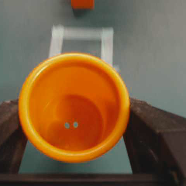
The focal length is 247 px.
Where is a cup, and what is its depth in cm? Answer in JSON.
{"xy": [74, 107], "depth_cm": 15.8}
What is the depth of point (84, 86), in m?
0.151
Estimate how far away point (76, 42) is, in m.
0.246
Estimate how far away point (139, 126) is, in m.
0.108
